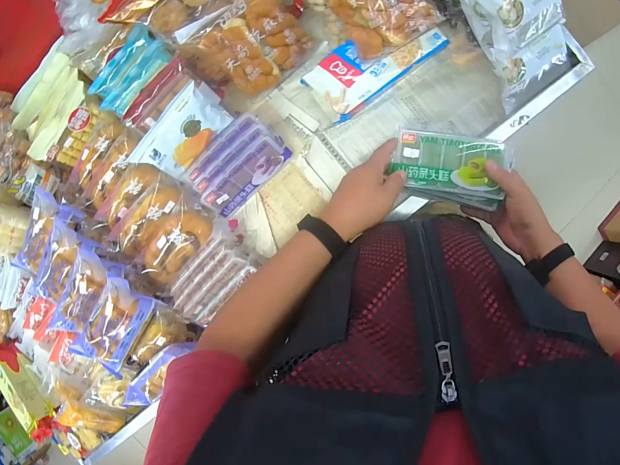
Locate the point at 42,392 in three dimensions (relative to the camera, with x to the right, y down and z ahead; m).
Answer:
(-0.637, 0.348, 0.556)

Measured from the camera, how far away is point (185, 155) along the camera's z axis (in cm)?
52.2

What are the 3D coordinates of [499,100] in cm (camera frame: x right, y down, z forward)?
(32.6, -24.2, 51.2)

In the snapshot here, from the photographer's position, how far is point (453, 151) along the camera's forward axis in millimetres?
420

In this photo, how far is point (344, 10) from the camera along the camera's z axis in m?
0.439

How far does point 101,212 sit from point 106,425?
1.603 ft

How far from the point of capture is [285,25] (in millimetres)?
472

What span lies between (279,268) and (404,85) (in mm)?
381

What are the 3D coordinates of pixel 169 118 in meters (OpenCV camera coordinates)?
(-0.214, -0.174, 0.471)

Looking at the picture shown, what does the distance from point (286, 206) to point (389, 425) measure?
45.0 centimetres

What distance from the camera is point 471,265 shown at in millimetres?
261

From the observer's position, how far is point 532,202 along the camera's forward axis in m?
0.365

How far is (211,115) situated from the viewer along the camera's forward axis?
19.72 inches

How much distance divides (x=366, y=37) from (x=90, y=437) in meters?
1.009

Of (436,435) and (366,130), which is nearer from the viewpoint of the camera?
(436,435)

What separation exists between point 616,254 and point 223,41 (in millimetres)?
1524

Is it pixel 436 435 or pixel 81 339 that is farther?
pixel 81 339

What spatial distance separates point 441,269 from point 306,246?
6.94 inches

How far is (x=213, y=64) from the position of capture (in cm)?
51.9

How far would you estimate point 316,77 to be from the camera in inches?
19.97
